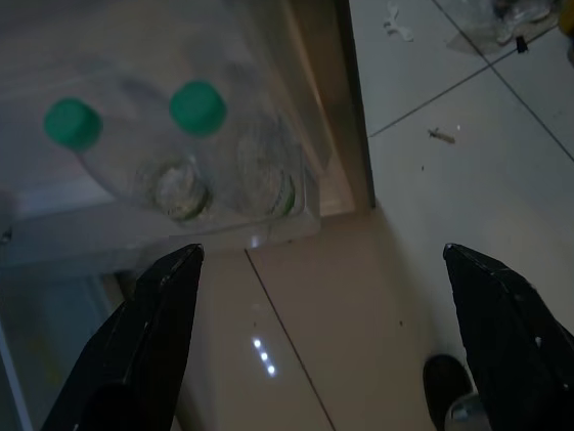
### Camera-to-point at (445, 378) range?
632 mm

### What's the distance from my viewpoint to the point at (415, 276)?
695 mm

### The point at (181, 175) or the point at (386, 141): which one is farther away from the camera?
the point at (386, 141)

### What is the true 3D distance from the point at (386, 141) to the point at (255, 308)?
389 mm

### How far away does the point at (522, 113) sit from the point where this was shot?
717 mm

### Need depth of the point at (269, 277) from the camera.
757 mm

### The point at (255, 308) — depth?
751 mm

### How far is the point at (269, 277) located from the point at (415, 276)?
258 mm

